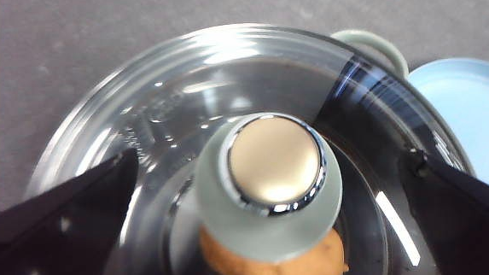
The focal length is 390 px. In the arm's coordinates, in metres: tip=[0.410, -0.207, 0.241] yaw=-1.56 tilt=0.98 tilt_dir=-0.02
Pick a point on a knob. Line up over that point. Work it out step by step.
Knob: pixel (271, 184)
Going straight down, the gripper lands at: (266, 193)
Offset right in the picture ≈ 0.002 m
Offset up in the picture ≈ 0.004 m
Picture right, in the arm's axes = (cos(yaw), sin(yaw)) = (cos(-1.56), sin(-1.56)) = (0.011, -1.000)
Picture up, in the arm's axes = (-sin(yaw), cos(yaw)) = (1.000, 0.011)
Move = offset right × picture right + offset up × picture up = 0.002 × (0.011, -1.000) + 0.004 × (1.000, 0.011) = (0.004, -0.002) m
Goal = tip + move = (0.410, -0.207) + (0.004, -0.002) = (0.414, -0.209) m
Length of the move = √(0.004² + (-0.002)²) = 0.004 m
Already lined up (within 0.02 m)? 0.004 < 0.02, so yes
